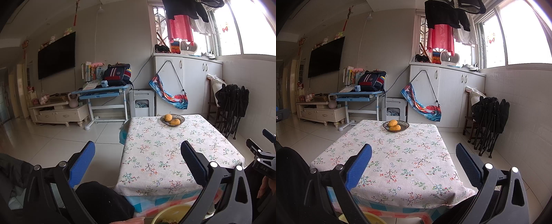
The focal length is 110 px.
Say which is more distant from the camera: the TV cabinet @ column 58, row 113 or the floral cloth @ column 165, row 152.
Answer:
TV cabinet
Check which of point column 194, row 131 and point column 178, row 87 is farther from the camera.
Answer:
point column 178, row 87
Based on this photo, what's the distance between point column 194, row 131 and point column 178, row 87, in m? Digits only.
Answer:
1.06
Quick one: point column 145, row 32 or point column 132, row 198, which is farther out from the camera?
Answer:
point column 145, row 32
